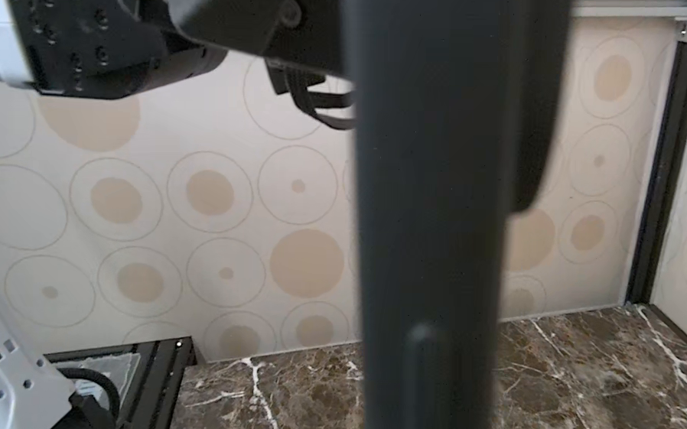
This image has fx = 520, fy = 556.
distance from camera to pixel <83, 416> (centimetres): 45.8
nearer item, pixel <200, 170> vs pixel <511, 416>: pixel <511, 416>
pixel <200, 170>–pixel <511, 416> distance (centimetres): 48.4
